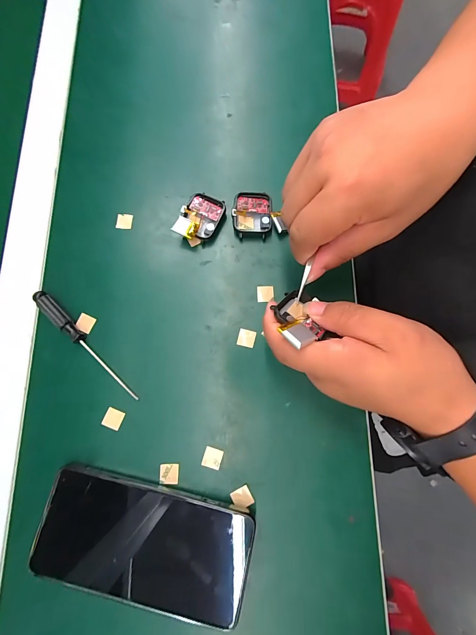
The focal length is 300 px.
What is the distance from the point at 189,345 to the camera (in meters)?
0.271

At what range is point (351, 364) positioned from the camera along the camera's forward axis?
7.22 inches

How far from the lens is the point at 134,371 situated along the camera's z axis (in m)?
0.265

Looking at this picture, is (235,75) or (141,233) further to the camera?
(235,75)

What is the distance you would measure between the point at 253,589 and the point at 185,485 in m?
0.091

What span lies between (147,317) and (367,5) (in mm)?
1178

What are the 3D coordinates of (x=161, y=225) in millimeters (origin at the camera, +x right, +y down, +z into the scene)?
(-77, -92, 297)

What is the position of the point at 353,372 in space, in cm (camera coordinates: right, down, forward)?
(7.2, 3.5, 18.4)

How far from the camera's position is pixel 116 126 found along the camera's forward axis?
32.2 centimetres

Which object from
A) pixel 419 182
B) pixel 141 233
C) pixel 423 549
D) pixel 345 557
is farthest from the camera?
pixel 423 549

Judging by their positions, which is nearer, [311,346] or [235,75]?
[311,346]

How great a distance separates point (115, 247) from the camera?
29.1 centimetres

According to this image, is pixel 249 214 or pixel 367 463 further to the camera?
pixel 249 214

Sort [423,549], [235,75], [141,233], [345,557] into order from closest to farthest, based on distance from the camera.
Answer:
[345,557], [141,233], [235,75], [423,549]

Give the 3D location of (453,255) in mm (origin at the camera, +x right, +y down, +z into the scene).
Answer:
(160, -46, 216)

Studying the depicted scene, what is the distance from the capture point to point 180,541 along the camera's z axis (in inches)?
8.94

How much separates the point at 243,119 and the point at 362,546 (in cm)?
41.8

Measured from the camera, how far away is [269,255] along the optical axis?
0.289 meters

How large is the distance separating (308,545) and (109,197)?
1.197ft

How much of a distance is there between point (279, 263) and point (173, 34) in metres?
0.311

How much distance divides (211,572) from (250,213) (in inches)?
11.81

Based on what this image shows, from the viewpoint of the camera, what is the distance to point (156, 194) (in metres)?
0.303

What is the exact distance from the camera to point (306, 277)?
219 mm
